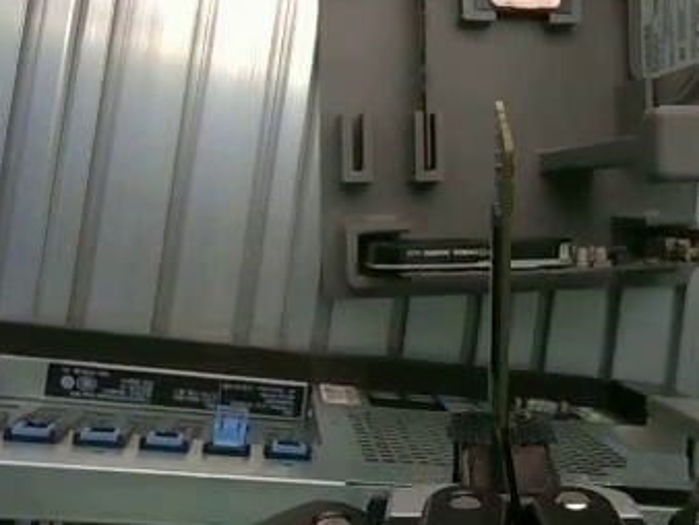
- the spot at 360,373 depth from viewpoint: 42.1cm.
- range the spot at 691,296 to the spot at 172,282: 28.5cm.
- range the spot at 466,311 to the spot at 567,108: 12.4cm.
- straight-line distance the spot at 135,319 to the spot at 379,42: 18.6cm.
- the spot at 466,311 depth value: 43.8cm.
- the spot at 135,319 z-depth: 42.2cm.
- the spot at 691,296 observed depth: 45.1cm.
